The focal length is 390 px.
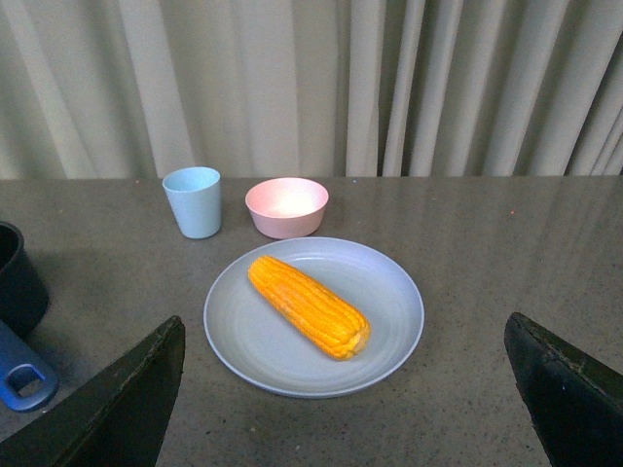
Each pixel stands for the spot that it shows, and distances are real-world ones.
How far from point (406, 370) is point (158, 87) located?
0.547 metres

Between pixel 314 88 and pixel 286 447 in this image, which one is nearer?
pixel 286 447

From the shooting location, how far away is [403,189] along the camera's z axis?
671mm

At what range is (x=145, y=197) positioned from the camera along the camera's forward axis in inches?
25.42

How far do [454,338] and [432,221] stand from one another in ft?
0.756

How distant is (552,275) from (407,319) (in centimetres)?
22.2

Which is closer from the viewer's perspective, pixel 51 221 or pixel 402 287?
pixel 402 287

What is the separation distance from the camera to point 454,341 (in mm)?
388

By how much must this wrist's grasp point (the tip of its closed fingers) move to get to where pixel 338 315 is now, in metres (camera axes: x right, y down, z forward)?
(0.016, 0.048, 0.252)

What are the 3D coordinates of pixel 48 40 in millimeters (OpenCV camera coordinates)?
(-391, -293, 569)

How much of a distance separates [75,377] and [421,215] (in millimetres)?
485

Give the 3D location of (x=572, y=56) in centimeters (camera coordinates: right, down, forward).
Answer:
(41.0, -28.5, 60.4)

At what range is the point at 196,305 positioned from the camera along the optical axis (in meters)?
0.433

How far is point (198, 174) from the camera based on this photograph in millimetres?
555

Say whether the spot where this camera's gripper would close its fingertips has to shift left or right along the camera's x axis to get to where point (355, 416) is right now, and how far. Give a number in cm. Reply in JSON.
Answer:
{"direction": "right", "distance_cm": 2.9}

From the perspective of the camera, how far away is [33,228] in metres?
0.571

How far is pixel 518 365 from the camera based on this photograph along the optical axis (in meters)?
0.094

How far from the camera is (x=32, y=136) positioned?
70.1cm

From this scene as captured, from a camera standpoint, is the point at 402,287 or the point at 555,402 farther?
the point at 402,287

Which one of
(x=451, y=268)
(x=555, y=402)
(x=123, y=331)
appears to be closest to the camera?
(x=555, y=402)

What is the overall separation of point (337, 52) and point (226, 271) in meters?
0.407

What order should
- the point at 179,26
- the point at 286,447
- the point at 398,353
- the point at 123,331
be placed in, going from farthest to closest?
the point at 179,26 > the point at 123,331 > the point at 398,353 > the point at 286,447

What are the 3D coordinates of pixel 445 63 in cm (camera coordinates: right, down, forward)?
(20.4, -26.6, 58.7)

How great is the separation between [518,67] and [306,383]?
60.1 centimetres

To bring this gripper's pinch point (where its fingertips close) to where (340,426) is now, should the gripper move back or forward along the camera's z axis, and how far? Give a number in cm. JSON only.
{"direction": "forward", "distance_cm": 21.4}

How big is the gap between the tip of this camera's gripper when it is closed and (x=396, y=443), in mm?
252

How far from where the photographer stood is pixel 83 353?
37.7 cm
